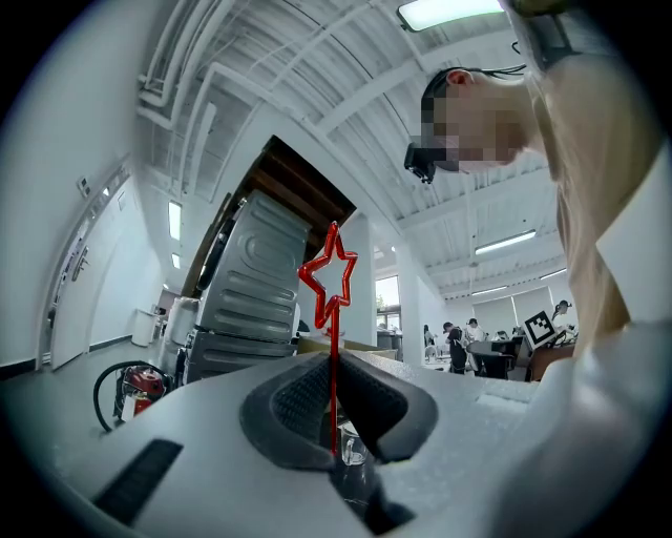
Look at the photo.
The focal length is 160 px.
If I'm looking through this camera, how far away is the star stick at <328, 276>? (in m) 2.07
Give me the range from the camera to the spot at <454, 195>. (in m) 1.73
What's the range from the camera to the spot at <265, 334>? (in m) 0.73
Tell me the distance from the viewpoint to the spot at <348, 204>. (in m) 2.05
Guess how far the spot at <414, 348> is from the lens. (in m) 1.82
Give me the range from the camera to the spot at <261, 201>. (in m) 0.89
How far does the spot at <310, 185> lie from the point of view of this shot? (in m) 1.63
